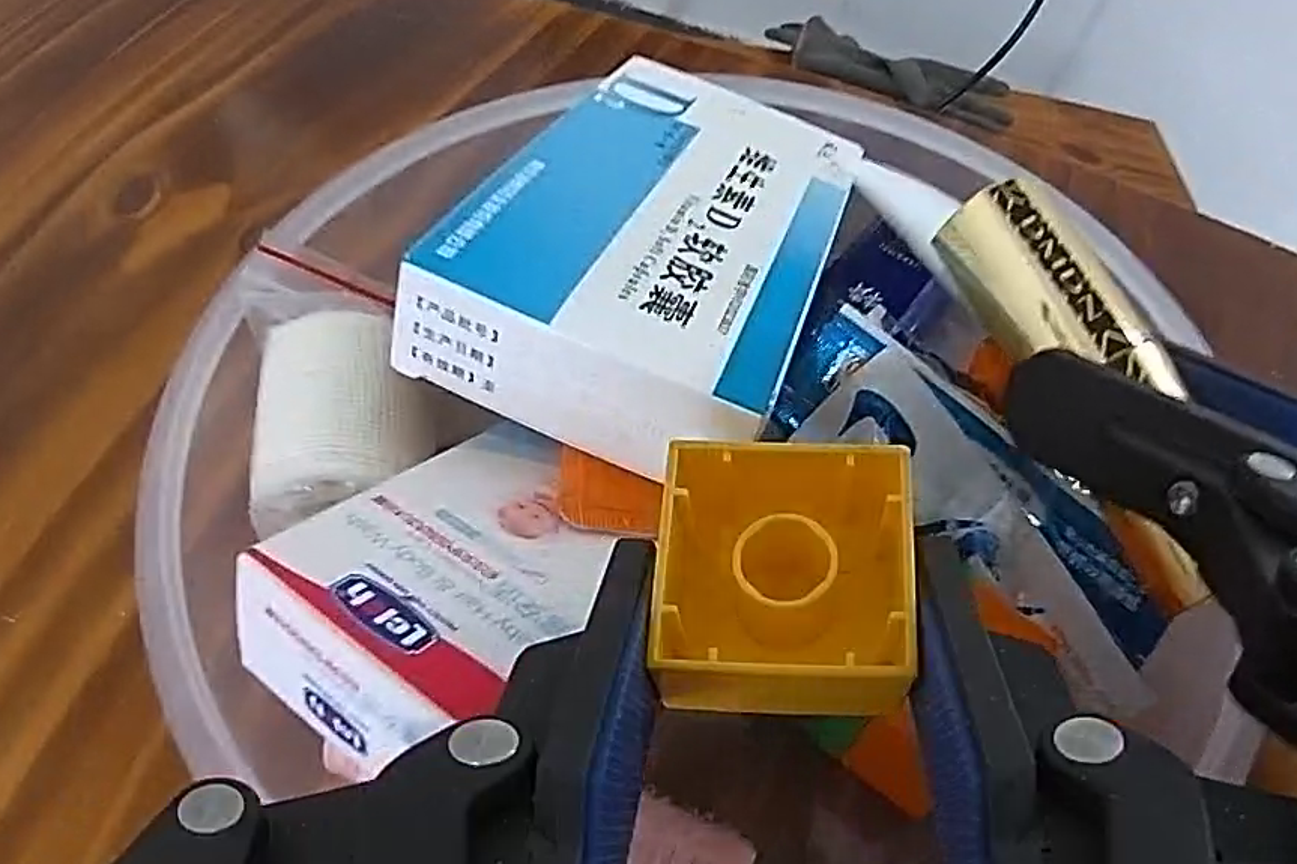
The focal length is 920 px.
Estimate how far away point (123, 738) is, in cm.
13.3
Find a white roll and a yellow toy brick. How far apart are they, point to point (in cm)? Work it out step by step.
White roll: pixel (341, 419), depth ~ 14.9 cm
Yellow toy brick: pixel (785, 549), depth ~ 10.5 cm
Gap in the image plane ~ 7.8 cm
Depth gap = 14.9 - 10.5 = 4.4 cm
Total distance = sqrt(gap in the image plane**2 + depth gap**2) = sqrt(7.8**2 + 4.4**2) = 9.0 cm
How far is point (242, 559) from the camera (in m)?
0.11
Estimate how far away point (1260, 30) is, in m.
0.96
